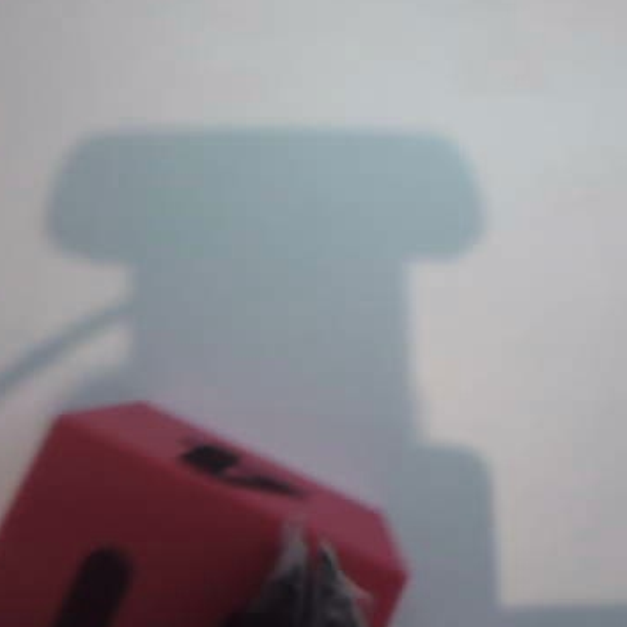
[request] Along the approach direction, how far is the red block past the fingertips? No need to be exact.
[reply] around 0.01 m
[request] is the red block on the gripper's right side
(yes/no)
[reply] no
